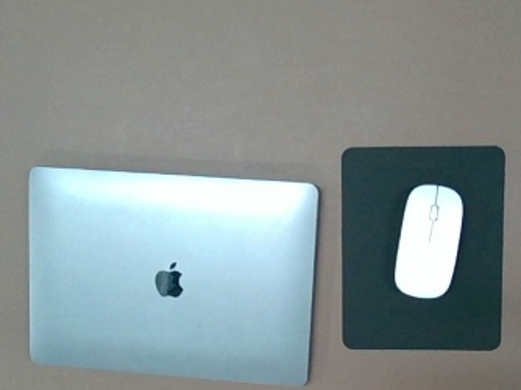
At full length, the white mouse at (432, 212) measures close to 4.4 in.
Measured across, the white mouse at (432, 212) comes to 2.3 in.
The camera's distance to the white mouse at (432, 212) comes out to 23.3 in.
